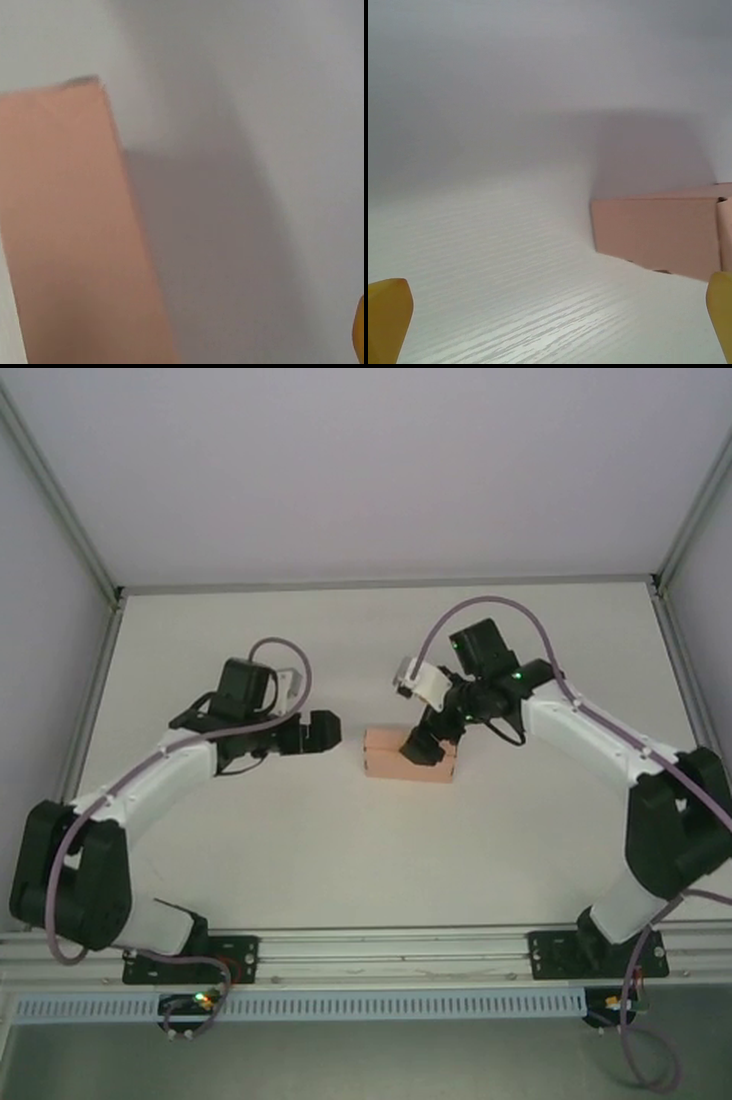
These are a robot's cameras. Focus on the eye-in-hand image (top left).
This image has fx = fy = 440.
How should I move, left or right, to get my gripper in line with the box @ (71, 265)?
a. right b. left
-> b
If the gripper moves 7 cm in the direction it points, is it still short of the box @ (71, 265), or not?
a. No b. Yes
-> a
